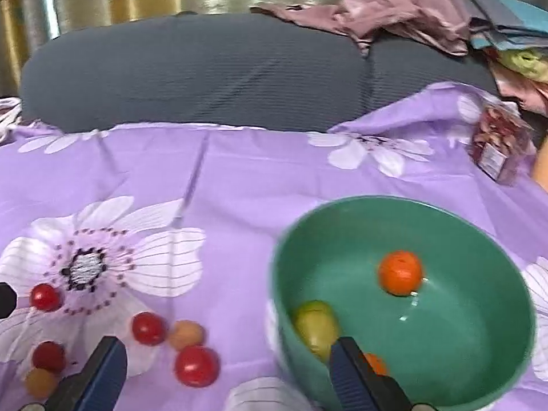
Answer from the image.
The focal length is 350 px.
If the orange tomato @ (400, 271) swapped spots with whatever lies at the centre of the frame, would the centre item head right or left?
a. left
b. right
b.
With zero at the image's left edge, would a horizontal ruler reading at the orange tomato @ (400, 271) exceed one at the yellow-green fruit @ (314, 318)?
a. no
b. yes
b.
Someone meant to say 'the left one' of the yellow-green fruit @ (314, 318) and the red fruit @ (196, 364), as the camera sees them, but said 'the right one' by mistake. Which did they intend, the red fruit @ (196, 364) or the yellow-green fruit @ (314, 318)?
a. the red fruit
b. the yellow-green fruit
a.
If your eyes travel up the frame, which of the orange tomato @ (400, 271) or the red fruit @ (196, 364) is the final one they meet?
a. the red fruit
b. the orange tomato
b.
